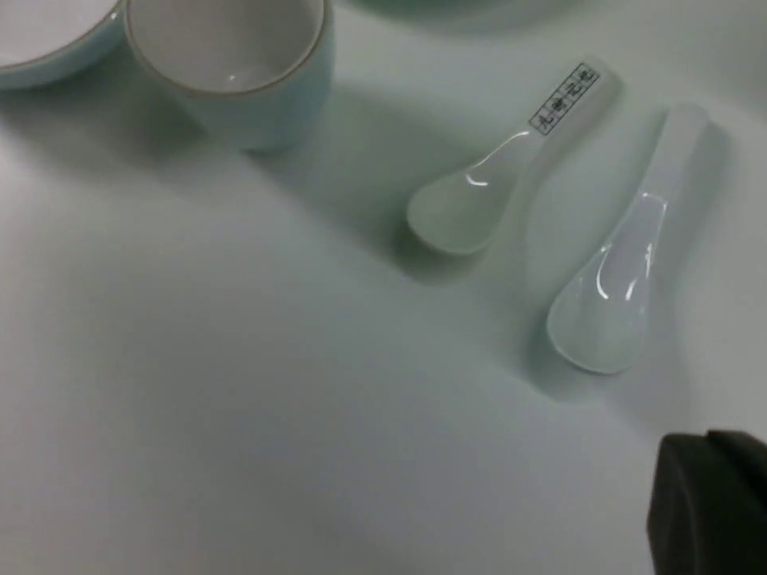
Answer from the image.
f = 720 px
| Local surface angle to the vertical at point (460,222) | 85° |
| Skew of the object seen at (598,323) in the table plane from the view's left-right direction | 57° |
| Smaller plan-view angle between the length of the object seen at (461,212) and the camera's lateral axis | 40° |
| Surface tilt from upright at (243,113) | 5° |
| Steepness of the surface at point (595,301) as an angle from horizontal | 1° |
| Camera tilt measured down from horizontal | 74° |
